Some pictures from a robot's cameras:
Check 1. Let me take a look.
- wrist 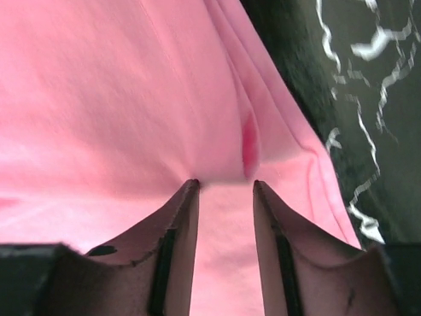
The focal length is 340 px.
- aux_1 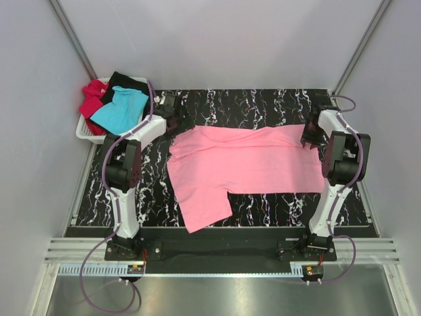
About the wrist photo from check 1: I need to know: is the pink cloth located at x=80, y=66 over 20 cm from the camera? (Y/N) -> N
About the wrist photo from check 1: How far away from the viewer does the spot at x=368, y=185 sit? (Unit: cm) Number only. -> 18
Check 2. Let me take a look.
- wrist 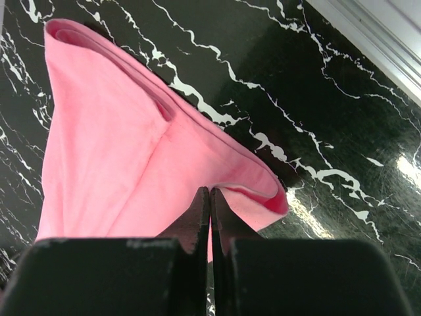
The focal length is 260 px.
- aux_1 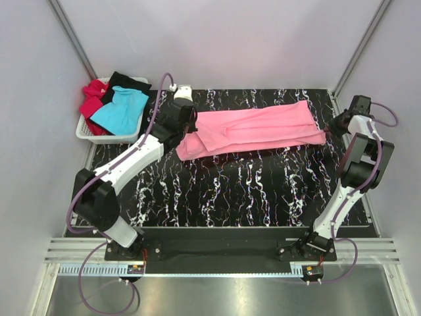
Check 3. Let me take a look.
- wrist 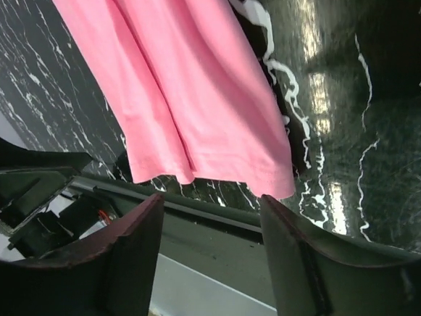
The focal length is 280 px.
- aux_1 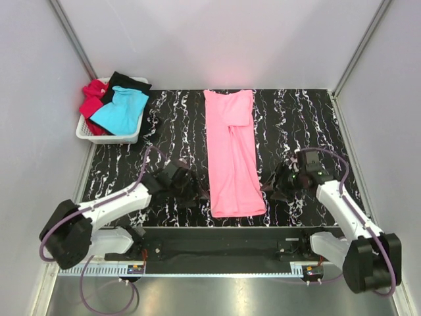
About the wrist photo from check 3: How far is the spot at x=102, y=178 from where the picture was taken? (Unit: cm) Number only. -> 49
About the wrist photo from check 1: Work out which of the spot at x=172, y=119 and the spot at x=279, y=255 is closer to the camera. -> spot at x=279, y=255
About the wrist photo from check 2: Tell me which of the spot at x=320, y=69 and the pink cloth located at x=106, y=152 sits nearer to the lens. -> spot at x=320, y=69
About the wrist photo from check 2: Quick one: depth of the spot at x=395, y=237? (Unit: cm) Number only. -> 17
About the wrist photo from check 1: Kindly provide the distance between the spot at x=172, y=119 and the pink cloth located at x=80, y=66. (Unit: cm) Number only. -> 4
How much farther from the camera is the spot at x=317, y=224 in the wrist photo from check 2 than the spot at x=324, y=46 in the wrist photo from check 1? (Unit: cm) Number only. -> 6
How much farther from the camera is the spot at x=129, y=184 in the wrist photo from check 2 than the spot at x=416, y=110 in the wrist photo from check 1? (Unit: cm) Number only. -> 12
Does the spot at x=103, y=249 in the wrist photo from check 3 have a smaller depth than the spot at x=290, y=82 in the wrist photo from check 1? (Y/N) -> Y
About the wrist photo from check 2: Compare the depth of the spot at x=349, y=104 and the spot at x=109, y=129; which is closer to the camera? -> spot at x=349, y=104
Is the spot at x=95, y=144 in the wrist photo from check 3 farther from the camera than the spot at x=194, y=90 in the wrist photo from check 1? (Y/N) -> Y
